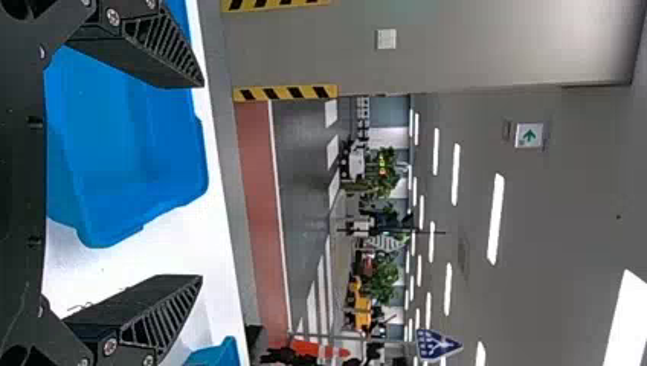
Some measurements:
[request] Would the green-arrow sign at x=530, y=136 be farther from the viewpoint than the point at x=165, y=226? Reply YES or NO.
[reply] YES.
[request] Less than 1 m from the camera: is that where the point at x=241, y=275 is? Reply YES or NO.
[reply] NO.
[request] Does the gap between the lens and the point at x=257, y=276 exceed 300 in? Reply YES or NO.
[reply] NO.
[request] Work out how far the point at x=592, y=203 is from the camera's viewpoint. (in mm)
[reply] Maybe 2442 mm.
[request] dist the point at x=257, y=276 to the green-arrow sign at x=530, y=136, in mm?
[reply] Just about 2895 mm.
